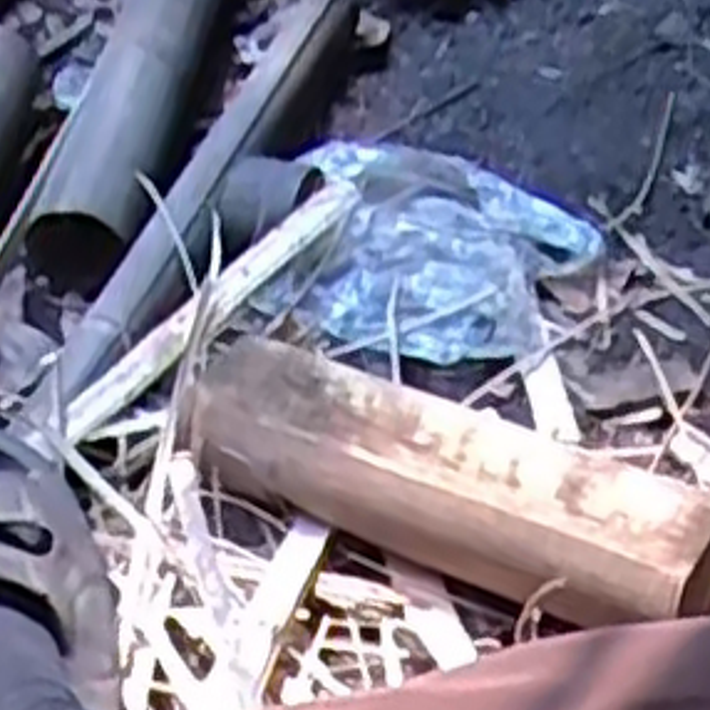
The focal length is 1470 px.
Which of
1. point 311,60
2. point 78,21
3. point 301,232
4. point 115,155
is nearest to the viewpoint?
point 301,232

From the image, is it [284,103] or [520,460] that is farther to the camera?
[284,103]

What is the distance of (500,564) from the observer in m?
0.711

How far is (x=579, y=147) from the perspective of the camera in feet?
3.391

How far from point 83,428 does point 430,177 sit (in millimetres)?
315

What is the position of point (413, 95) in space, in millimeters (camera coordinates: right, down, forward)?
(43, -188, 1077)

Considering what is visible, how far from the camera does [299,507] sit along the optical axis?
76.6cm

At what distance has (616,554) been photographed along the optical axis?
671 mm

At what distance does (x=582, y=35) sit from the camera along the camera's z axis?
111.6 centimetres

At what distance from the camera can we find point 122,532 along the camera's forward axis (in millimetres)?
774

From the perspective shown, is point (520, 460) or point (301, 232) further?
point (301, 232)

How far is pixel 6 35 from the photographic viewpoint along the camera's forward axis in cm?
103.9

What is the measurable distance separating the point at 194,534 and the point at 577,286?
326 millimetres

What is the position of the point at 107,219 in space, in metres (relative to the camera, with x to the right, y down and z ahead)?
(-0.151, -0.083, 0.926)

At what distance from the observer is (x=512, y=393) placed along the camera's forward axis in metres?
0.871

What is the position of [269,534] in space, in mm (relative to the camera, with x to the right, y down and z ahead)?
(-46, 96, 789)

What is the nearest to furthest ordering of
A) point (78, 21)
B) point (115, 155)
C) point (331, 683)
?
point (331, 683) < point (115, 155) < point (78, 21)

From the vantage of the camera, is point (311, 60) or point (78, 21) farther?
point (78, 21)

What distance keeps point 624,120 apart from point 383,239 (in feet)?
0.742

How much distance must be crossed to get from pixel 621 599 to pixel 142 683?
234 millimetres

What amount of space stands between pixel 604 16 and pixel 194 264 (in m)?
0.408

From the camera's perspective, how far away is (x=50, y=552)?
2.383 ft

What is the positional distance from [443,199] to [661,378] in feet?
0.729
